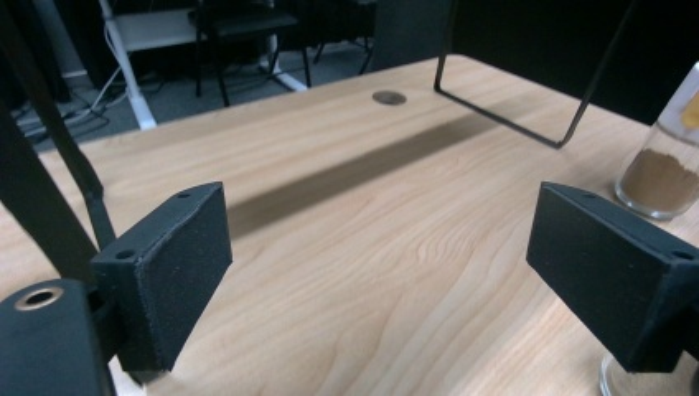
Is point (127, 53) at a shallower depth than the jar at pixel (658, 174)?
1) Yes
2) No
2)
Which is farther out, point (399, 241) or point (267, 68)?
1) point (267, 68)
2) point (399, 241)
1)
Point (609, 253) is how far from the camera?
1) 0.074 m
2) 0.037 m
1)
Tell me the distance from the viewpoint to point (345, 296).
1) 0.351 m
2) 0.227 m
2)
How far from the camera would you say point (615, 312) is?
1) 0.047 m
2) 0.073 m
2)
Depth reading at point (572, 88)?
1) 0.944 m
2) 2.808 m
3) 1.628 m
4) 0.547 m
4)
